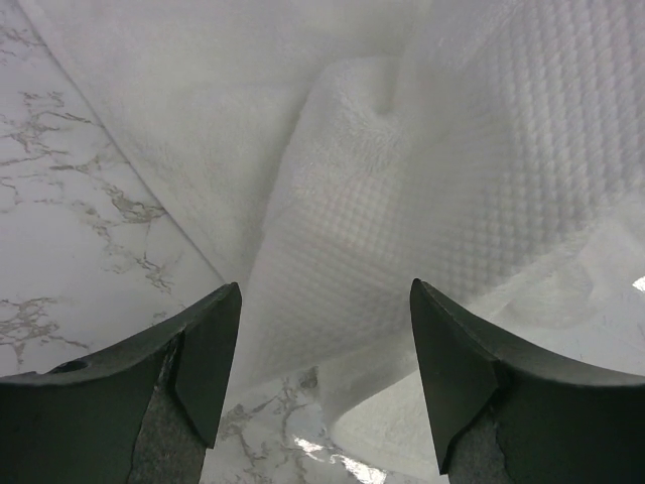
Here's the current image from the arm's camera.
Q1. How far do I need to slide sideways to line up with the white cloth at (x=344, y=150)? Answer in metres.
A1. right by 0.009

Q2. If the gripper moves 0.1 m in the direction it points, is it still short of the white cloth at (x=344, y=150), or not? (yes/no)
A2. No

